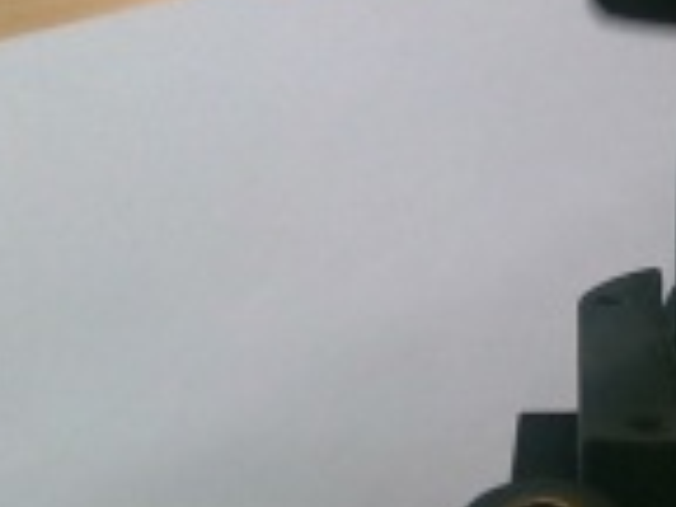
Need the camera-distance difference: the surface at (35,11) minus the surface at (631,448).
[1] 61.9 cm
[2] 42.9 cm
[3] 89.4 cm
[2] 42.9 cm

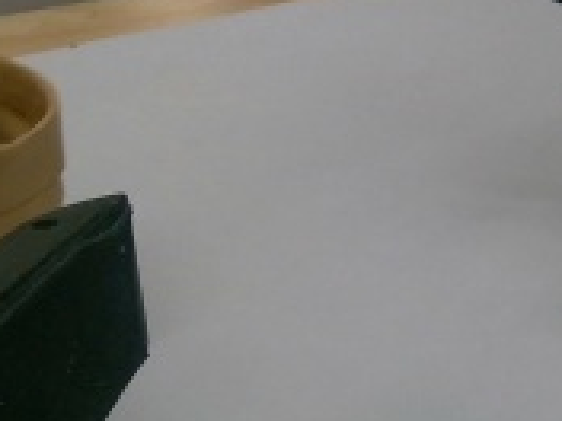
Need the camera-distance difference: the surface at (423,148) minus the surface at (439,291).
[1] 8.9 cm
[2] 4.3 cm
[1] 8.9 cm

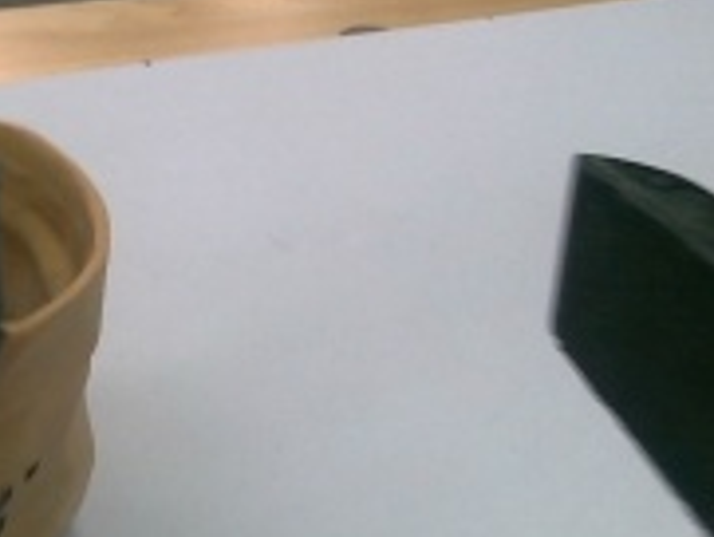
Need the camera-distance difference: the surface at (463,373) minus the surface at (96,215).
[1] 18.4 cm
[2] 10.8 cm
[2] 10.8 cm

